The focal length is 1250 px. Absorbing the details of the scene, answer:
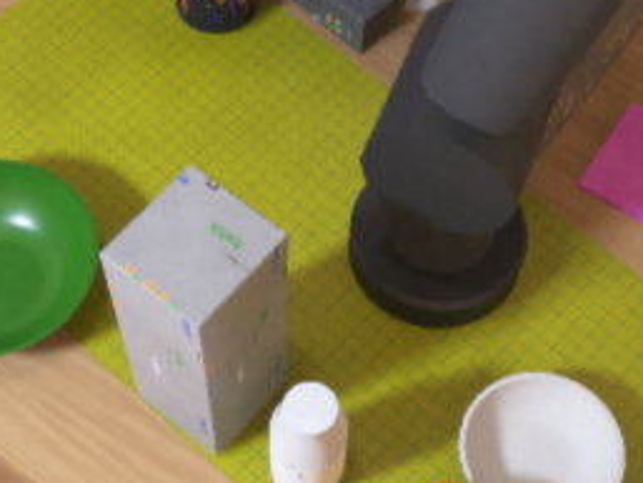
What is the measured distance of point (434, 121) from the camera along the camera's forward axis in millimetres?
651

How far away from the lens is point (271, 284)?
0.658 m

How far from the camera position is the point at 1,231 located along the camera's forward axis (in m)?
0.839

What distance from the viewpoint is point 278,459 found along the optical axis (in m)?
0.710
